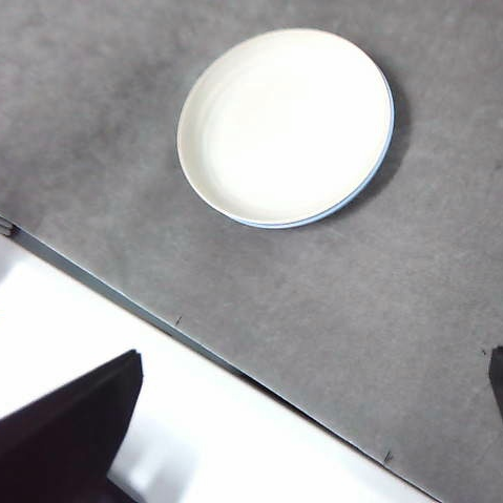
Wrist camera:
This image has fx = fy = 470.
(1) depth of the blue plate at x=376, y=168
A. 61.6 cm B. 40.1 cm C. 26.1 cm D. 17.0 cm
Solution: B
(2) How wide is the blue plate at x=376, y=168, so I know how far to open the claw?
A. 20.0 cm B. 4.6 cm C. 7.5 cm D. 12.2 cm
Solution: A
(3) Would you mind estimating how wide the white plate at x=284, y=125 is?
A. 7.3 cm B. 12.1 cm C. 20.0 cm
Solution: C
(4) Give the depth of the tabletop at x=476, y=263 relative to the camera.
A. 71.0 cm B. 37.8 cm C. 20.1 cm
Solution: B
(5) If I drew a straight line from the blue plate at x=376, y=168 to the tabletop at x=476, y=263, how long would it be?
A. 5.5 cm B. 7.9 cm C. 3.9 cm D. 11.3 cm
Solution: D
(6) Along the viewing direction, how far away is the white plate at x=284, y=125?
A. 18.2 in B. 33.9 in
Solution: A
